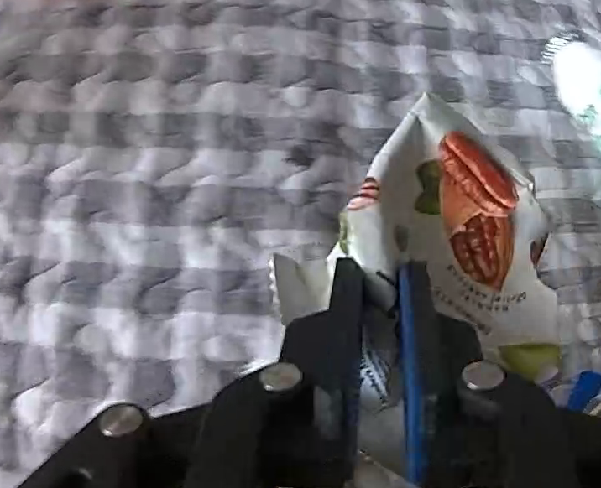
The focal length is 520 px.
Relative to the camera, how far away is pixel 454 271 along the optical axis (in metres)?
0.128

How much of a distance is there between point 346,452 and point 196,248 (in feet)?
0.440

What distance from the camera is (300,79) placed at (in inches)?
8.87

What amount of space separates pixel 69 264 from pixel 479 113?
0.639 feet

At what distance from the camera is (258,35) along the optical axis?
0.757ft

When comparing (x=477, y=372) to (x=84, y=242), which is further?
(x=84, y=242)

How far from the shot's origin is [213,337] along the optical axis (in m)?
0.183

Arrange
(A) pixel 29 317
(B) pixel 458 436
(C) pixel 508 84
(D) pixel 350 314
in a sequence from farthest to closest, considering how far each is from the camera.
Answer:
(C) pixel 508 84
(A) pixel 29 317
(D) pixel 350 314
(B) pixel 458 436

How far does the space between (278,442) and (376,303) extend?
0.048m

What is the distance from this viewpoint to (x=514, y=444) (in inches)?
2.49

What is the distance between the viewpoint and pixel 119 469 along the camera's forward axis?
0.208ft

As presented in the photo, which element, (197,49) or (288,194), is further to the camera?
(197,49)

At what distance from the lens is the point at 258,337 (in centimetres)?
18.4

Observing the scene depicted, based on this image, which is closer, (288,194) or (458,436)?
(458,436)

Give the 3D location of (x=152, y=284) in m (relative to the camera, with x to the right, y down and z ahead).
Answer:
(-0.055, 0.016, 0.188)

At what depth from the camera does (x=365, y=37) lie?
9.43 inches

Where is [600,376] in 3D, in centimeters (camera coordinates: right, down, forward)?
(11.4, 5.8, 17.4)

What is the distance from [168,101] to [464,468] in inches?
7.62

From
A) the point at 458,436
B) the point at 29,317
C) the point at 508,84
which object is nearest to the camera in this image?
the point at 458,436

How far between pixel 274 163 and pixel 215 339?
0.245ft

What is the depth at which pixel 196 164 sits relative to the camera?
0.206 metres

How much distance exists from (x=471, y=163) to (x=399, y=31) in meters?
0.142

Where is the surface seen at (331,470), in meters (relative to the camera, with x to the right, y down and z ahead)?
(0.003, 0.033, 0.070)
